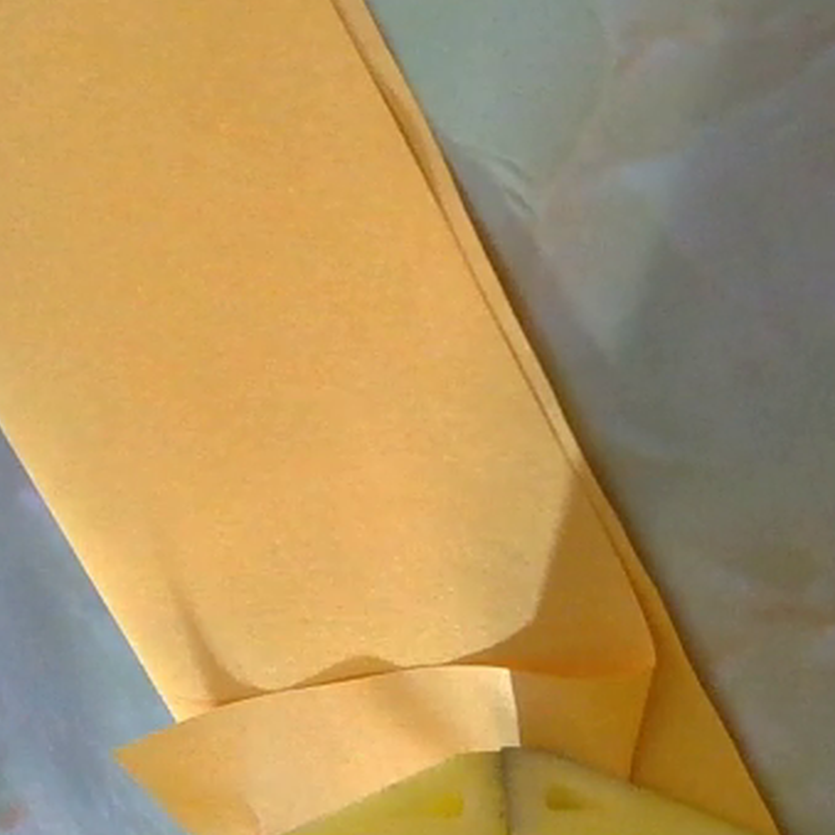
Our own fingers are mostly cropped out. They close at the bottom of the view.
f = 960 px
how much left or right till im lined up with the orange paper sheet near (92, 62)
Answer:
4.0 centimetres to the left, more or less.
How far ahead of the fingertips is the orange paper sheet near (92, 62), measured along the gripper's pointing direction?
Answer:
Approx. 2.8 centimetres.
